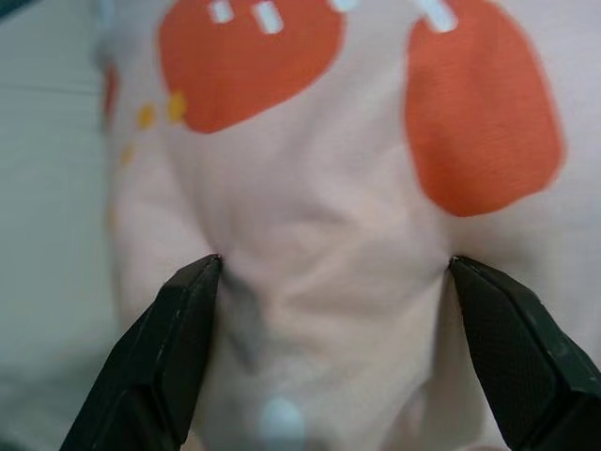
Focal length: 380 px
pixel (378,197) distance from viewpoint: 96 millimetres
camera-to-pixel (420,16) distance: 96 millimetres
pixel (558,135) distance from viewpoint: 91 millimetres
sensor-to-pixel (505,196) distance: 95 millimetres
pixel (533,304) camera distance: 79 millimetres
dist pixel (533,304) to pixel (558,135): 42 millimetres
